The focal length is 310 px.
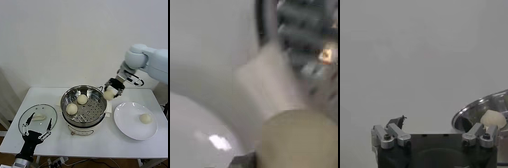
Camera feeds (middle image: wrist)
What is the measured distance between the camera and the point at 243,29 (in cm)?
48.2

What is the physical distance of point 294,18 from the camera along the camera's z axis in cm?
34.3

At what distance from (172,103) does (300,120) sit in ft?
0.851

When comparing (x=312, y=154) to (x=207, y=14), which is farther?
(x=207, y=14)

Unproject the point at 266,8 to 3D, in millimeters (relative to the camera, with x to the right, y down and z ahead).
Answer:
(13, -74, 310)

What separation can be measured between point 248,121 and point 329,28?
20.6cm

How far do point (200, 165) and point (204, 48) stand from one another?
0.172 m

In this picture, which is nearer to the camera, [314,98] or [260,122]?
[314,98]

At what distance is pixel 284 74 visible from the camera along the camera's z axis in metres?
0.288

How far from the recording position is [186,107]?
0.449 metres

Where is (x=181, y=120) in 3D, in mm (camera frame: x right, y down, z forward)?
(-100, 53, 457)

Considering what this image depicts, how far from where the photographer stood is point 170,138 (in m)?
0.463

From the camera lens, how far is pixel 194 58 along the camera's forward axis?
473mm

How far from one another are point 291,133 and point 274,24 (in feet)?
0.393

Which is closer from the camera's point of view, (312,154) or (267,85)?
(312,154)

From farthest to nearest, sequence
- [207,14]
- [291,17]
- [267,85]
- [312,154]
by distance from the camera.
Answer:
[207,14], [291,17], [267,85], [312,154]

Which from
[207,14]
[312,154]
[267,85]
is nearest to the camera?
[312,154]

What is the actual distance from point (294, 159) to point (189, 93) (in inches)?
11.08

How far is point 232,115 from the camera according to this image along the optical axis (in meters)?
0.483

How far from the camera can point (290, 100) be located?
0.953 ft

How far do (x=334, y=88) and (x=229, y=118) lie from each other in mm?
190

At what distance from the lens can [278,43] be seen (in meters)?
0.294

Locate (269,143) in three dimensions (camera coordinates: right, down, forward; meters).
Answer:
(0.012, 0.044, 0.229)
